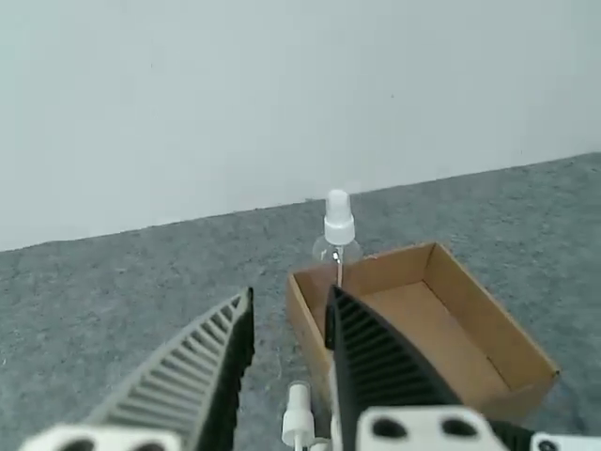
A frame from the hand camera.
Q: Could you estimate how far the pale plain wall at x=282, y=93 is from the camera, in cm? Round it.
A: 45cm.
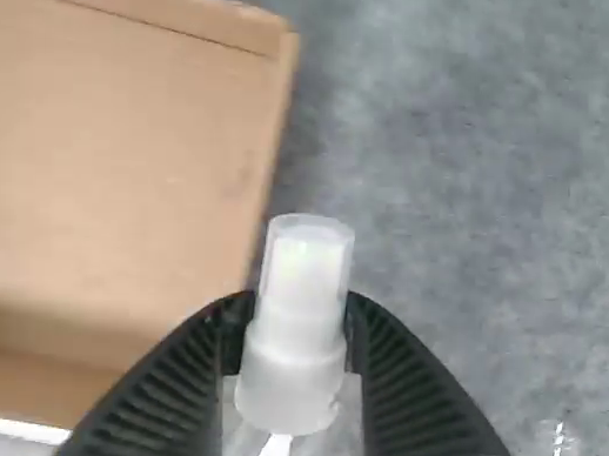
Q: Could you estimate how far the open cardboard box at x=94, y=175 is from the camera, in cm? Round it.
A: 24cm.
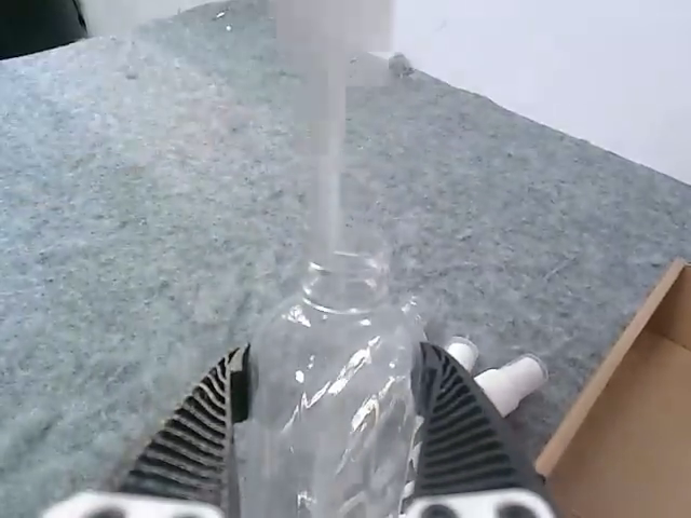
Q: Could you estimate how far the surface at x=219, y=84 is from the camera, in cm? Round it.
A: 50cm.
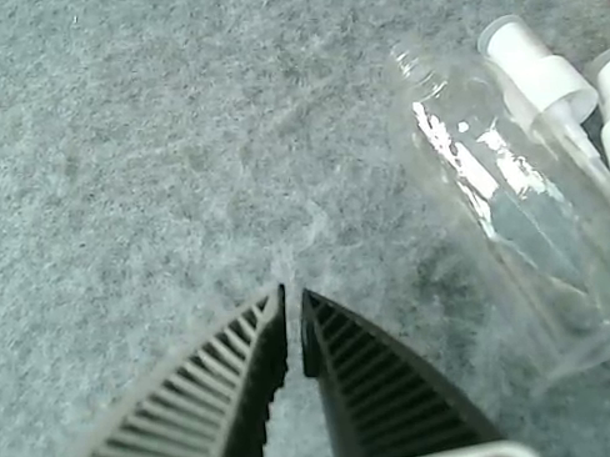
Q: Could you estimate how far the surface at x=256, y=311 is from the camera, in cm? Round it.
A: 12cm.
